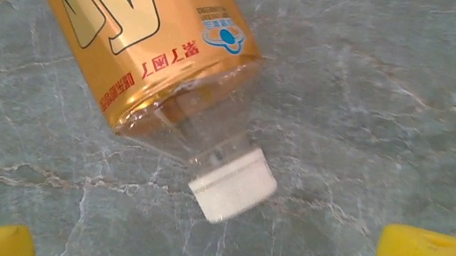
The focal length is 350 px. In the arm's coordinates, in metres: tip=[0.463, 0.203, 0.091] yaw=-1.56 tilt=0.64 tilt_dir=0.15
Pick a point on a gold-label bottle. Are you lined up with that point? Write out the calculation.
Gold-label bottle: pixel (157, 19)
Where the gripper would land if lowered straight down: (212, 226)
Gap right in the picture: about -0.015 m
Gap up in the picture: about 0.066 m
Picture right, in the arm's axes = (cos(yaw), sin(yaw)) = (cos(-1.56), sin(-1.56)) = (0.011, -1.000)
Picture up, in the arm's axes = (-sin(yaw), cos(yaw)) = (1.000, 0.011)
Move = gap right * picture right + gap up * picture up = -0.015 * (0.011, -1.000) + 0.066 * (1.000, 0.011) = (0.066, 0.016) m
New position = tip + move = (0.463, 0.203) + (0.066, 0.016) = (0.529, 0.219) m
Length of the move = sqrt(0.066^2 + 0.016^2) = 0.068 m
Lined up (within 0.02 m)? 0.068 >= 0.02, so no
